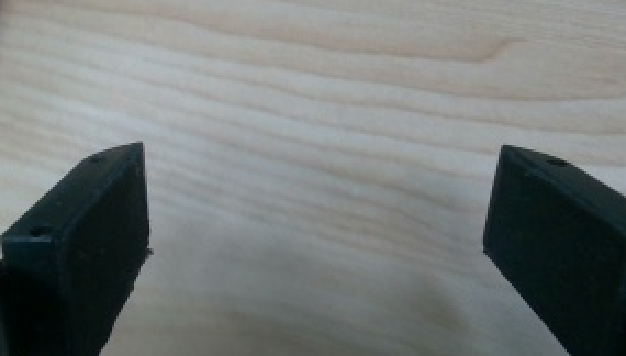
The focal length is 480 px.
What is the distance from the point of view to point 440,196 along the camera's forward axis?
136mm

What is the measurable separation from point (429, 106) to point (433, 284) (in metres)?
0.056

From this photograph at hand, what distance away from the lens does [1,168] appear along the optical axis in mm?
140

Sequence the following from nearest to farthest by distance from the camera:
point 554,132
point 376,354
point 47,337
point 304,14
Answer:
point 47,337, point 376,354, point 554,132, point 304,14

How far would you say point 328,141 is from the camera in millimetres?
144

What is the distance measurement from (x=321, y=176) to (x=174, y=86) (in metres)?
0.059

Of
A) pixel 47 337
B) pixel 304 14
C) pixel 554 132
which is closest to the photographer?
pixel 47 337

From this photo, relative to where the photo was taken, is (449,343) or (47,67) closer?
(449,343)

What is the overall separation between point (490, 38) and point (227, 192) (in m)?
0.102

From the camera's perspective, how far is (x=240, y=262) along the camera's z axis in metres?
0.127

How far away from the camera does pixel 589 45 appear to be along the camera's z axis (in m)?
0.162

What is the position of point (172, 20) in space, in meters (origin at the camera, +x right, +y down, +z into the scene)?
(-0.052, -0.058, 0.168)

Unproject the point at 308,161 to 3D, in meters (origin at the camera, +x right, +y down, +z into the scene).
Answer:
(-0.002, -0.005, 0.141)

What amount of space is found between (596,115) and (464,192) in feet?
0.163

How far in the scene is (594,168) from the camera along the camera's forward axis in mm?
141

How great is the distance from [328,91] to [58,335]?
109 millimetres

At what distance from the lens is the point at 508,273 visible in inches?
3.68

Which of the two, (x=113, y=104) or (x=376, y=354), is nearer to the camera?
(x=376, y=354)

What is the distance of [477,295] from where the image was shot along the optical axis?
4.88 inches

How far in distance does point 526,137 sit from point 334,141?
5.6cm

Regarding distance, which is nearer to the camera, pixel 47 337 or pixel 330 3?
pixel 47 337

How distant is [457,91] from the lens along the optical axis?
153 mm

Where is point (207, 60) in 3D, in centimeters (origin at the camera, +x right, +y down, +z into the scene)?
(-3.6, -4.0, 15.9)
